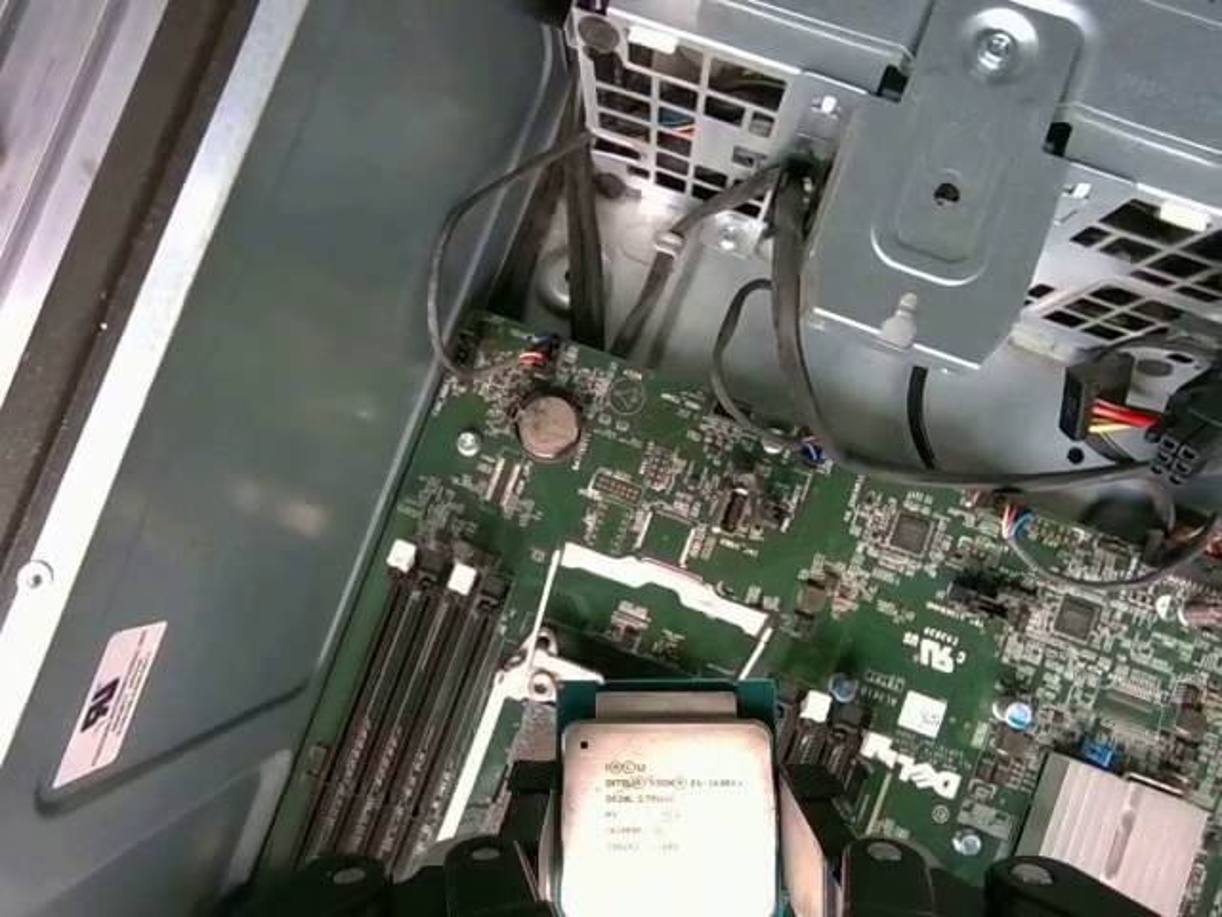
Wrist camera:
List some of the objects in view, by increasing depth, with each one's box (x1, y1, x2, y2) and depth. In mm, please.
1. metal drive bracket: [804, 0, 1081, 371]; 169 mm
2. black cable: [771, 172, 1146, 493]; 186 mm
3. black power connector: [1060, 352, 1134, 441]; 204 mm
4. black cable: [1092, 329, 1218, 363]; 226 mm
5. silver heatsink: [1016, 755, 1209, 917]; 226 mm
6. black cable: [1083, 434, 1134, 462]; 226 mm
7. black cable: [1140, 478, 1178, 533]; 236 mm
8. black cable: [426, 132, 594, 380]; 242 mm
9. green motherboard: [263, 315, 1222, 915]; 242 mm
10. black cable: [907, 365, 939, 470]; 250 mm
11. black cable: [563, 76, 605, 350]; 263 mm
12. black cable: [611, 166, 779, 357]; 267 mm

